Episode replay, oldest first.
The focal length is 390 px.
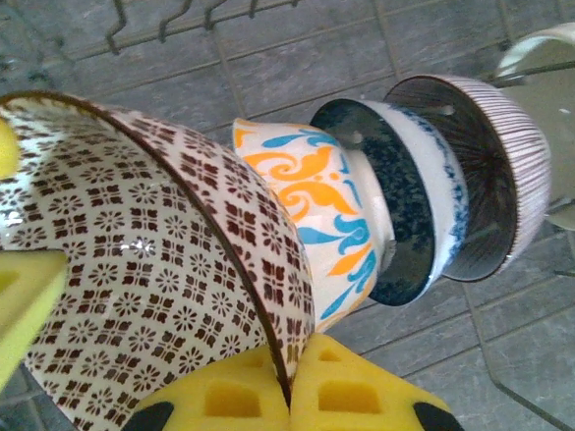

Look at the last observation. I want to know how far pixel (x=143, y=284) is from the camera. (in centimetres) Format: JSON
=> {"answer_cm": 15.0}
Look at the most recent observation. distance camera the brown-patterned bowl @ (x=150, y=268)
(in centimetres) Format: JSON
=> {"answer_cm": 14.9}
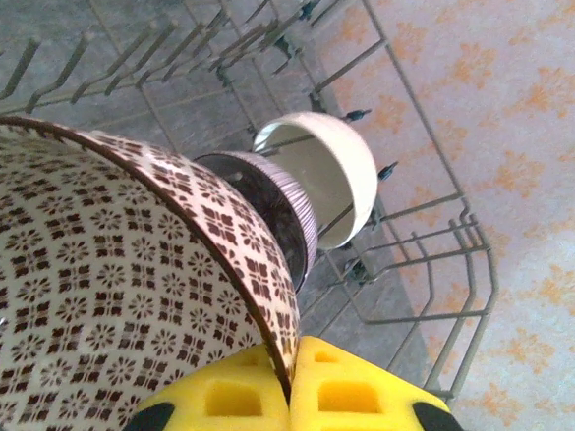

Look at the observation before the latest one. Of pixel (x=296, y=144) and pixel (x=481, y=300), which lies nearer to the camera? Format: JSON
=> {"answer": "pixel (x=296, y=144)"}
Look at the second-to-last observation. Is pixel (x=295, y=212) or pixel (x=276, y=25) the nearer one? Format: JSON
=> {"answer": "pixel (x=295, y=212)"}
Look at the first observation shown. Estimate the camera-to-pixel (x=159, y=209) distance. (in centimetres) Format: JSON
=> {"answer_cm": 13.9}
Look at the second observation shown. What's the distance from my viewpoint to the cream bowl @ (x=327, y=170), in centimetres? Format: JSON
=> {"answer_cm": 30.2}
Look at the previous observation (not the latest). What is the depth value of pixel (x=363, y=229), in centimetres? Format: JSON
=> {"answer_cm": 16.1}
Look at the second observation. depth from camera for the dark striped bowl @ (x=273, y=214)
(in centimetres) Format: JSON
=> {"answer_cm": 22.8}
